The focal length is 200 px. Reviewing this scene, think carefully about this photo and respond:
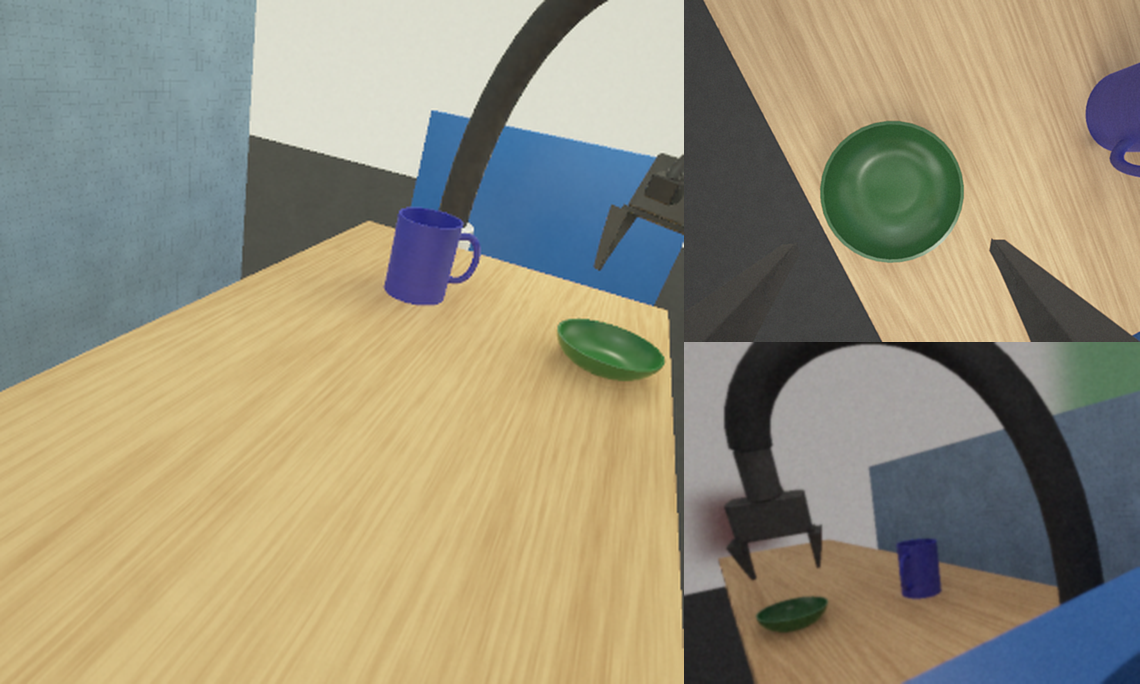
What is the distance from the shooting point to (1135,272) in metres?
0.235

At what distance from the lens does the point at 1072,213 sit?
22.3 centimetres

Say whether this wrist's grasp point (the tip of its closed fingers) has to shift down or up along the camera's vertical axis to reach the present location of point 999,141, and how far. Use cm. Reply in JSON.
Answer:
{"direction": "up", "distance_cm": 7.1}

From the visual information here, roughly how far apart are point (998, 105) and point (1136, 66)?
0.392 ft

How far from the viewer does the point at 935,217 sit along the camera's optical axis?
19.7cm

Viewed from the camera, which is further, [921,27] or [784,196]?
[784,196]

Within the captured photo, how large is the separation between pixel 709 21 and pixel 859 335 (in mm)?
1663

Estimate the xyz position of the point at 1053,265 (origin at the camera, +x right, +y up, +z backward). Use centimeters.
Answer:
(15.7, -10.6, -22.6)

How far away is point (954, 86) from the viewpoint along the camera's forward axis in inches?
7.97

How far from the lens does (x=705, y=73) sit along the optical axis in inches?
35.93

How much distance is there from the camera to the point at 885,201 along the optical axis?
201 mm

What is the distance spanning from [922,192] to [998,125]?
0.104 metres

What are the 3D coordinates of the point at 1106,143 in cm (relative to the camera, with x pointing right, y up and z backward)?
(20.3, 2.9, -21.1)

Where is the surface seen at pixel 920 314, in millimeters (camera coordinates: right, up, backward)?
(9, -154, -217)

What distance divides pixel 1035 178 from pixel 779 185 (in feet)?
3.550

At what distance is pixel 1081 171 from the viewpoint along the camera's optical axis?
8.68 inches

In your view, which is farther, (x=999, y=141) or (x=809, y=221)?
(x=809, y=221)

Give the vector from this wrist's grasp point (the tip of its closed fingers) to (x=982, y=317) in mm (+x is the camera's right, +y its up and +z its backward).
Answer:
(86, -123, -117)

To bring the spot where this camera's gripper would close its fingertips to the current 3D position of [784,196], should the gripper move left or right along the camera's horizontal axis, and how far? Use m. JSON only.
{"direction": "left", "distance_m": 0.612}

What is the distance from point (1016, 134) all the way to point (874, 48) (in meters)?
0.166

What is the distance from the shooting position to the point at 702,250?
3.171ft

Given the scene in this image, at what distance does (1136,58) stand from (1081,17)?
76 mm

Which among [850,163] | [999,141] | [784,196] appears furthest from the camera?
[784,196]

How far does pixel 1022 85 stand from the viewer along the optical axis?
0.683 feet

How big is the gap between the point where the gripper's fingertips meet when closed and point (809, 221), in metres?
1.043

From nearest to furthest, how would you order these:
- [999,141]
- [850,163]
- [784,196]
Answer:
[850,163] < [999,141] < [784,196]
